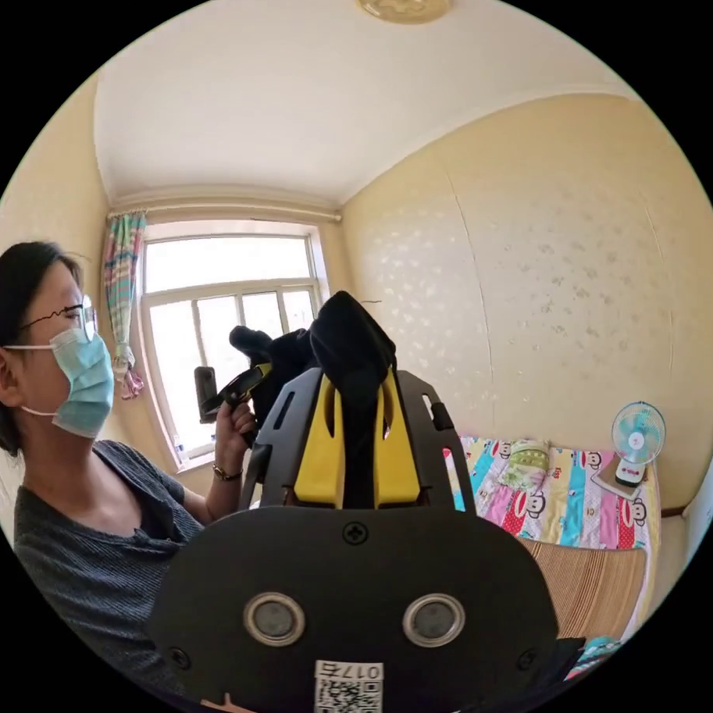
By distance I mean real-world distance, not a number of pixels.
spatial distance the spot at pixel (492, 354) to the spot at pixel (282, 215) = 2.21 metres
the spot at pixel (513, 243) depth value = 1.09 metres
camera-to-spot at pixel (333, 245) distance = 2.23 metres
